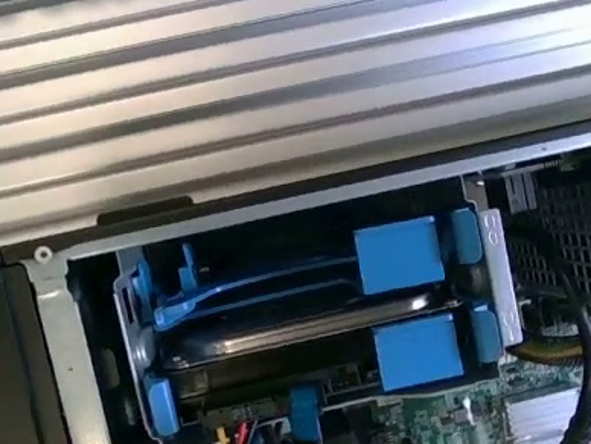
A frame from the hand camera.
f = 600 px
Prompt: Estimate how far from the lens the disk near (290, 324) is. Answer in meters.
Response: ~0.20 meters

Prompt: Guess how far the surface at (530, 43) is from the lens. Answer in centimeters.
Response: ~36 centimeters

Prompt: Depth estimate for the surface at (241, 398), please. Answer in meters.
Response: ~0.18 meters

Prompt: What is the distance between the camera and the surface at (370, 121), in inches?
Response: ~14 inches

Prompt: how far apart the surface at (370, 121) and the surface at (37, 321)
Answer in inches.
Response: ~9 inches

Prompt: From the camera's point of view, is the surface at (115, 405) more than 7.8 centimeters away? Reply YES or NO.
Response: YES

